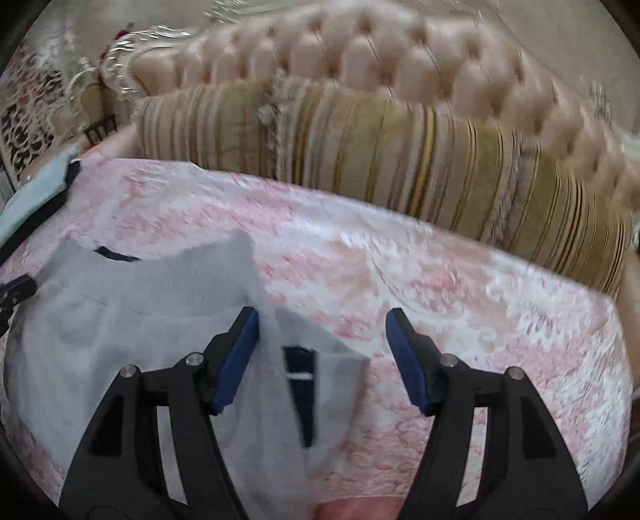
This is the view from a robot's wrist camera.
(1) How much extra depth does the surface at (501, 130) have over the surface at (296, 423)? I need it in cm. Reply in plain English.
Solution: The depth of the surface at (501, 130) exceeds that of the surface at (296, 423) by 27.7 cm.
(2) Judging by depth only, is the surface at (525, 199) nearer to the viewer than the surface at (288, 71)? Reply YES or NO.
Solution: YES.
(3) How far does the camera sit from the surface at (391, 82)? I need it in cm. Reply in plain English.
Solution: From where the picture was taken, the surface at (391, 82) is about 46.1 cm away.
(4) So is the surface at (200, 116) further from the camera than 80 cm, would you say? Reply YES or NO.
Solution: NO.
